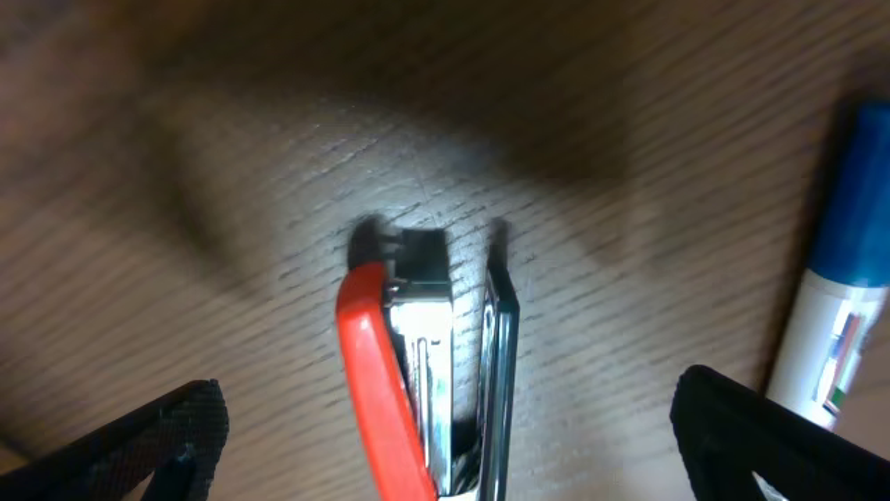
(1) Relative to my fingertips, how far to the side is the orange cutter?
Solution: left: 1 millimeter
(2) Please tell me how far I should go up or down in the gripper's frame to center on the orange cutter.
(A) up: 31 millimeters (B) down: 31 millimeters
Solution: B
(3) Range to the orange cutter?
(A) 121 millimeters (B) 207 millimeters
Solution: A
